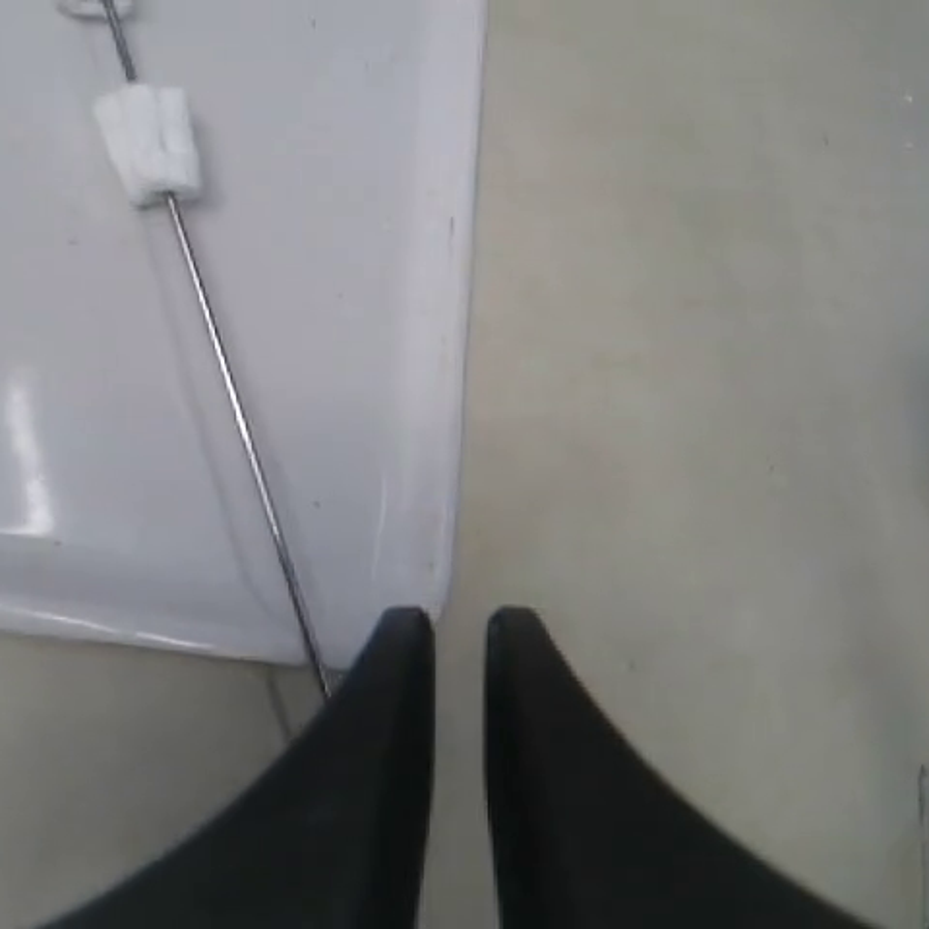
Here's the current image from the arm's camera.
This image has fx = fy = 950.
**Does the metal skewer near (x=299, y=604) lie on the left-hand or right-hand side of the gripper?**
Left, that's it.

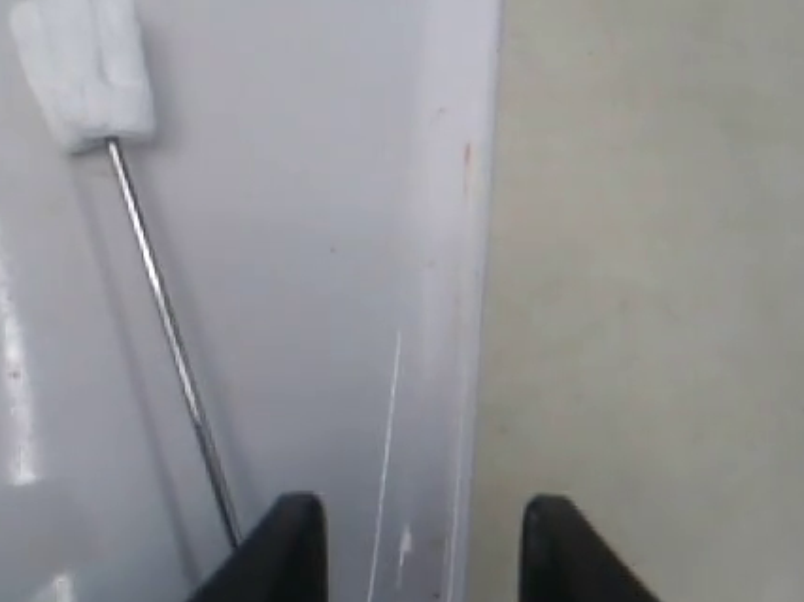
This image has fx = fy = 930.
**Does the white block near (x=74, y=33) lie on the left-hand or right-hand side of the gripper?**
Left, that's it.

